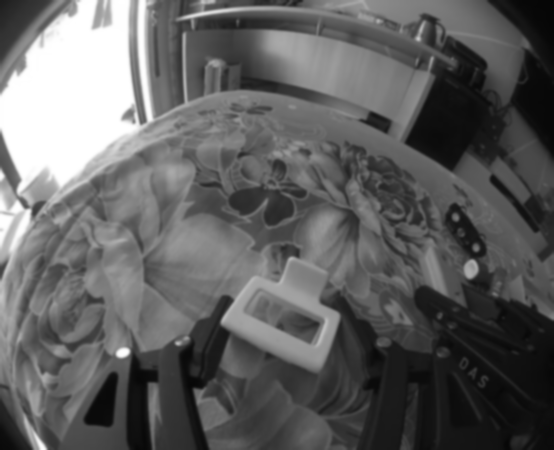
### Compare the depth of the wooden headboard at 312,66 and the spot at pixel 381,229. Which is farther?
The wooden headboard at 312,66.

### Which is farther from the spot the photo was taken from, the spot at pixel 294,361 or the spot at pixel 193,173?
The spot at pixel 193,173.

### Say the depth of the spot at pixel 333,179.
20 centimetres.

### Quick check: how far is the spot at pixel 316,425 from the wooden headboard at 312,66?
149 centimetres.

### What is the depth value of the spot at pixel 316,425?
9 centimetres.

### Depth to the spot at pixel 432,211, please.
21 centimetres.

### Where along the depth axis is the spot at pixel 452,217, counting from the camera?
18 centimetres.

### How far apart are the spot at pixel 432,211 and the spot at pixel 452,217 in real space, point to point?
3 centimetres.

